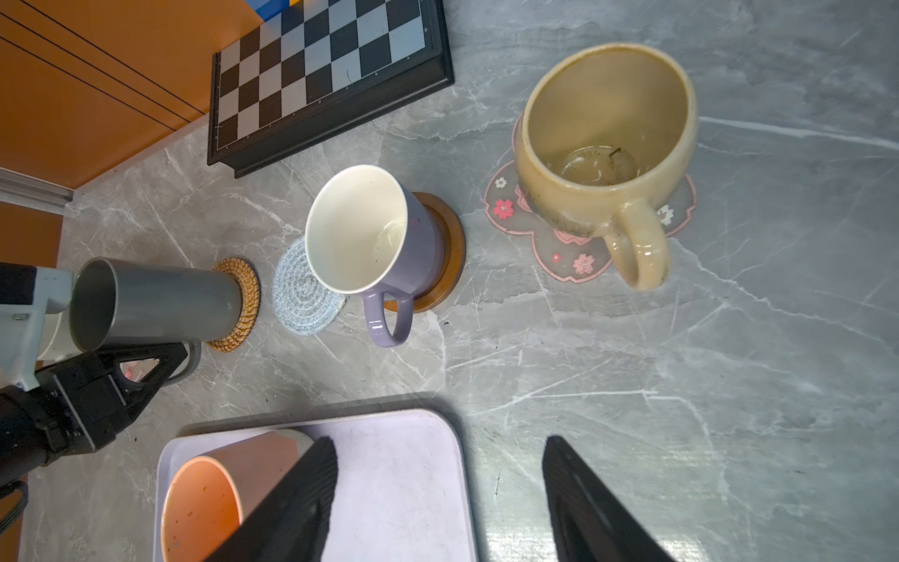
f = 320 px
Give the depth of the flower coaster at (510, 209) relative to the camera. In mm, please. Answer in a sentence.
In this image, the depth of the flower coaster at (510, 209) is roughly 277 millimetres.
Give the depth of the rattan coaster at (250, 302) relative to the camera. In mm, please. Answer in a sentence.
In this image, the depth of the rattan coaster at (250, 302) is roughly 368 millimetres.
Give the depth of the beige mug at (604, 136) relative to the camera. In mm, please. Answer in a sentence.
In this image, the depth of the beige mug at (604, 136) is roughly 241 millimetres.
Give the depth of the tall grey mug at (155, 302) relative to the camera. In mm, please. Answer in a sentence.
In this image, the depth of the tall grey mug at (155, 302) is roughly 294 millimetres.
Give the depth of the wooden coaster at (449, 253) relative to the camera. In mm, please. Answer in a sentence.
In this image, the depth of the wooden coaster at (449, 253) is roughly 281 millimetres.
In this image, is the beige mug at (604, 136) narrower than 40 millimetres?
no
